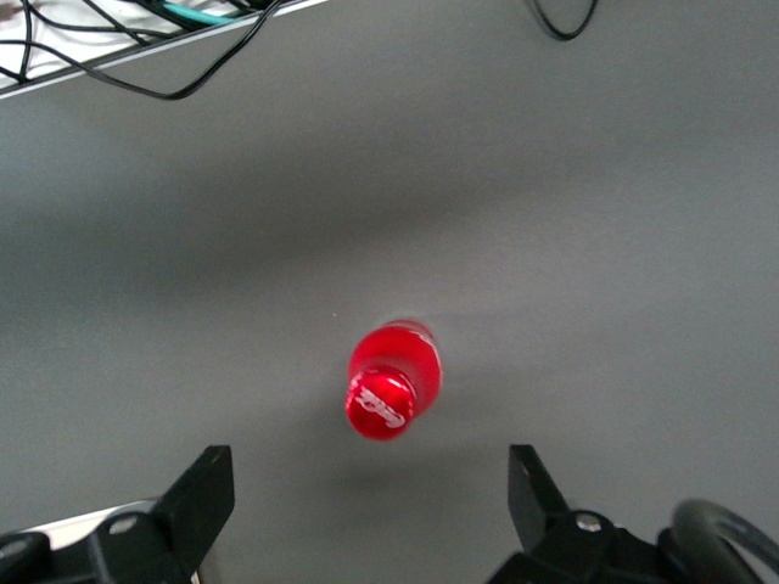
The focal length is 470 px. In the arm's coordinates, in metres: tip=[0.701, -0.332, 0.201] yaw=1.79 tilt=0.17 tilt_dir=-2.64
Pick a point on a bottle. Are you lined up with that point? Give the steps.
Bottle: pixel (393, 374)
Going straight down, the gripper lands at: (373, 433)
Error right in the image: about 0.008 m
Error up in the image: about 0.022 m
Image right, in the arm's axes = (cos(yaw), sin(yaw)) = (cos(1.79), sin(1.79)) = (-0.217, 0.976)
Image up, in the arm's axes = (-sin(yaw), cos(yaw)) = (-0.976, -0.217)
Move = error right * image right + error up * image up = 0.008 * (-0.217, 0.976) + 0.022 * (-0.976, -0.217) = (-0.023, 0.003) m
Target = tip + move = (0.701, -0.332) + (-0.023, 0.003) = (0.678, -0.329) m
Length of the move = sqrt((-0.023)^2 + 0.003^2) = 0.023 m
Lined up (within 0.02 m)? 0.023 >= 0.02, so no
